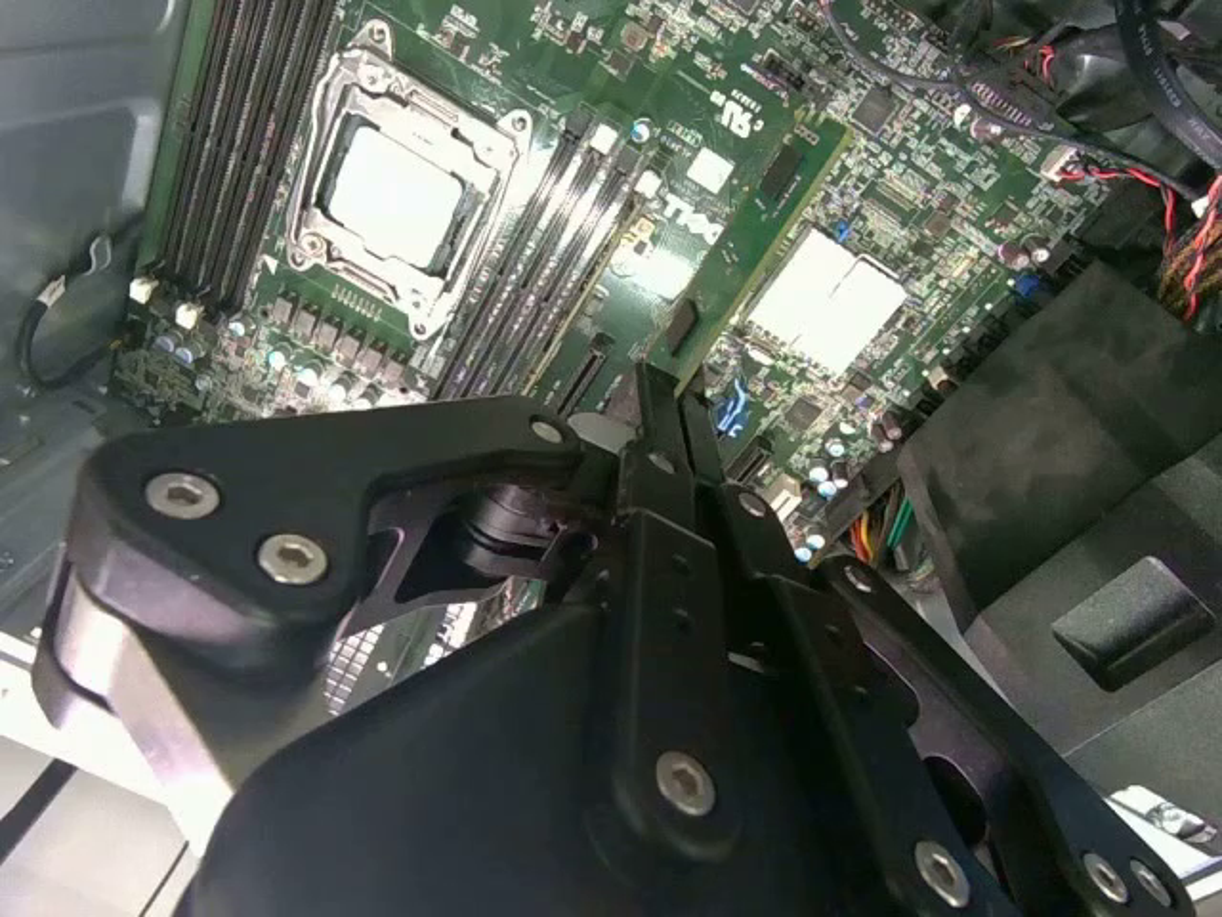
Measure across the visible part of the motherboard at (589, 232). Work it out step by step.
Real span ≈ 32.7 cm
Edge pixels: (163, 151), (1005, 312)
Apparent span = √((1005 − 163)² + (312 − 151)²) = 857 px
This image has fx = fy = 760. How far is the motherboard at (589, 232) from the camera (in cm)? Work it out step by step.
Depth = focal length × real span ÷ apparent span = 760 × 32.7 ÷ 857 = 29.0 cm
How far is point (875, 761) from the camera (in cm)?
7.5
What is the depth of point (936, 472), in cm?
26.3
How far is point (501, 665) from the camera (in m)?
0.07
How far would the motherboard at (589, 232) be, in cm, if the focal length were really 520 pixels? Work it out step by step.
Depth = focal length × real span ÷ apparent span = 520 × 32.7 ÷ 857 = 19.8 cm
